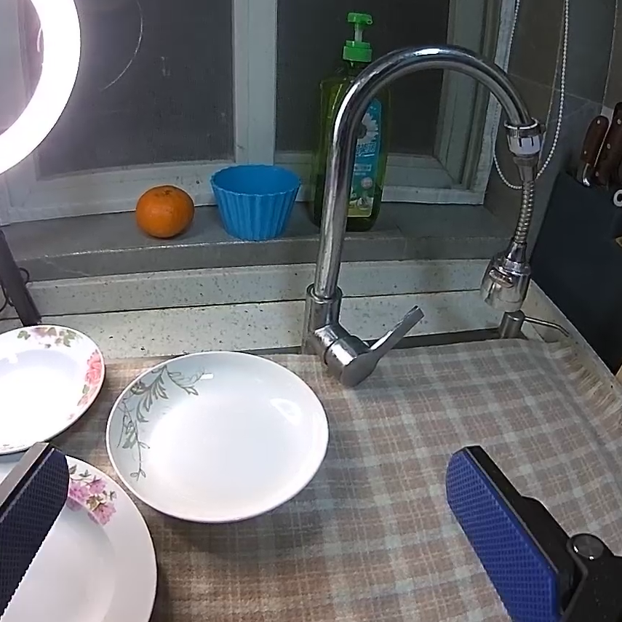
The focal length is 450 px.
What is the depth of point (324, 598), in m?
0.269
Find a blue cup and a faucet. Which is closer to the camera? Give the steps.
Blue cup: at (254, 211), depth ~ 52.4 cm
Faucet: at (348, 356), depth ~ 41.0 cm
Depths: 41.0 < 52.4
Answer: faucet
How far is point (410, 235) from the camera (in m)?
0.588
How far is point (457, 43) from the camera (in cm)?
56.9
